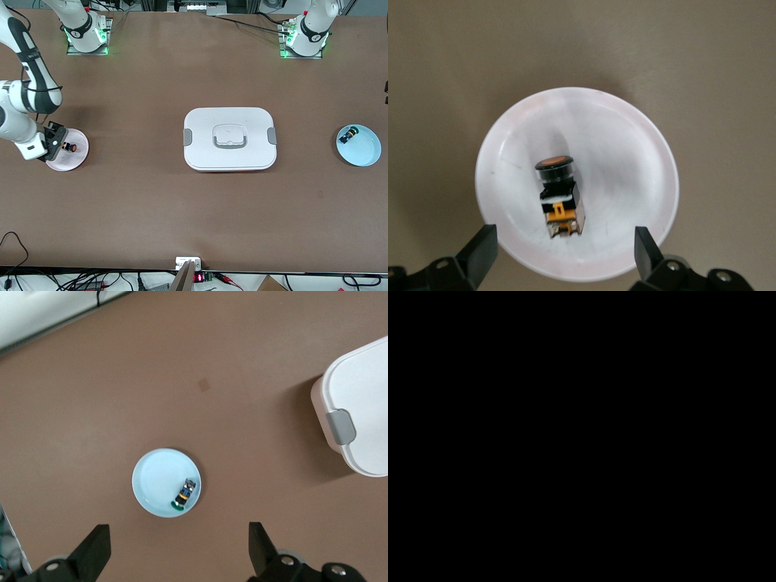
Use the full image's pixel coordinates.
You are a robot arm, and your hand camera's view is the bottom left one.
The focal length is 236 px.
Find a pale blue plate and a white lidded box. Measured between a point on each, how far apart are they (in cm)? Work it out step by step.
Pale blue plate: at (152, 479), depth: about 63.6 cm
White lidded box: at (364, 406), depth: about 41.9 cm
Offset in the image plane: about 45.2 cm
Depth offset = 63.6 - 41.9 = 21.7 cm
Distance = sqrt(offset in the image plane^2 + depth offset^2) = sqrt(45.2^2 + 21.7^2) = 50.1 cm
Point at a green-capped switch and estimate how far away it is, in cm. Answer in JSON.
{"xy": [184, 494], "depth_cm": 59.1}
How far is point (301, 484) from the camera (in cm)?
59.5
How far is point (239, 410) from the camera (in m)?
0.594
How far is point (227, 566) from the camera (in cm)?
64.0
